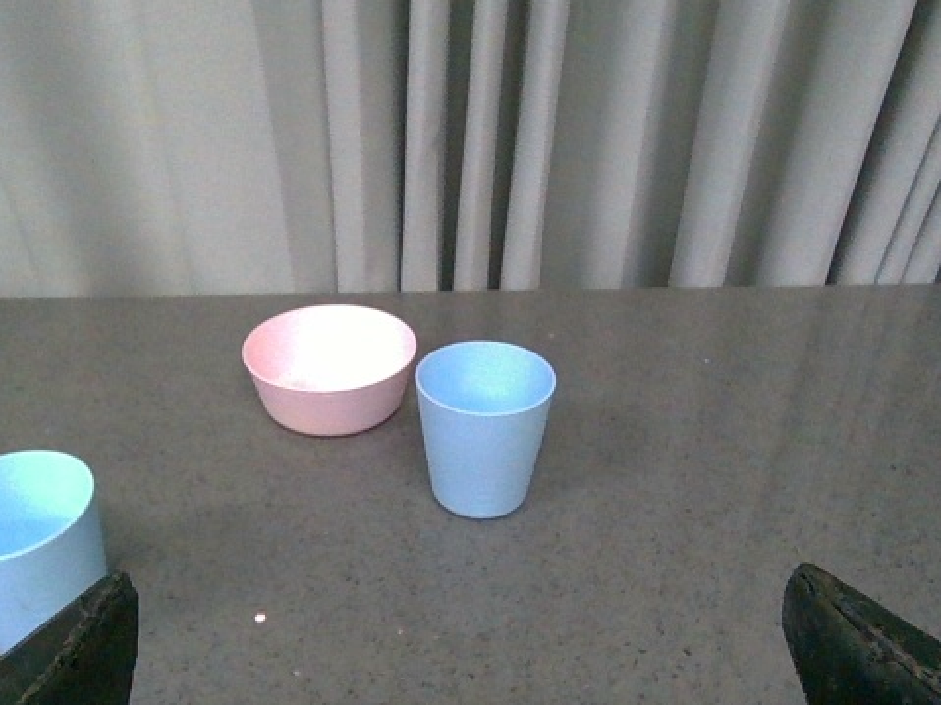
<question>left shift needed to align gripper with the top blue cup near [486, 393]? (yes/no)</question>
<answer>no</answer>
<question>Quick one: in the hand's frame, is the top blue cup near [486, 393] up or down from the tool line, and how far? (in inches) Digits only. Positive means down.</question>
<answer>6.1</answer>
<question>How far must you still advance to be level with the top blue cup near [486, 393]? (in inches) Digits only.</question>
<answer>13.2</answer>
